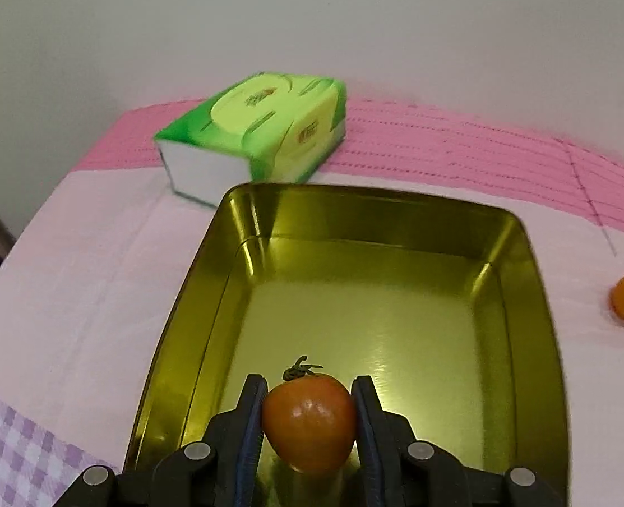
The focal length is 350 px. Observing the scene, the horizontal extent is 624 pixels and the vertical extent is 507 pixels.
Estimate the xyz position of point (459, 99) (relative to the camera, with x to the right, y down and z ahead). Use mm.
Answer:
(165, -180, 341)

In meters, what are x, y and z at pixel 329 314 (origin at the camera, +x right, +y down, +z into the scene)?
(0.010, 0.035, 0.194)

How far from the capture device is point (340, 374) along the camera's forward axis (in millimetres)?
171

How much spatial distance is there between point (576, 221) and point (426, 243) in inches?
6.67

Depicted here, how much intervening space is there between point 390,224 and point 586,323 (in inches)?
6.25

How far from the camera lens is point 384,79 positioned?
34.7cm

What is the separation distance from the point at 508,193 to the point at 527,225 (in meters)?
0.040

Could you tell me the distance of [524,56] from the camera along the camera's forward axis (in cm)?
27.8

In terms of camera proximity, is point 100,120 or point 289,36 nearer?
point 289,36

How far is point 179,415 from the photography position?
144mm

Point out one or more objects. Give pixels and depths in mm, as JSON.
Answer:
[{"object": "tomato", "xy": [309, 423], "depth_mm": 92}, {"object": "tin", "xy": [545, 320], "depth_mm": 136}]

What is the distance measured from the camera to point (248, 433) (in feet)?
0.271

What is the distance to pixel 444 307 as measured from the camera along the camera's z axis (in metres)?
0.194

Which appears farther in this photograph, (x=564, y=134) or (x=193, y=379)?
(x=564, y=134)

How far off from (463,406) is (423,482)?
0.110 meters

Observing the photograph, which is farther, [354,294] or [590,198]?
[590,198]

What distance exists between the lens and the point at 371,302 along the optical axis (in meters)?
0.198

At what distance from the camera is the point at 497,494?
0.187 ft
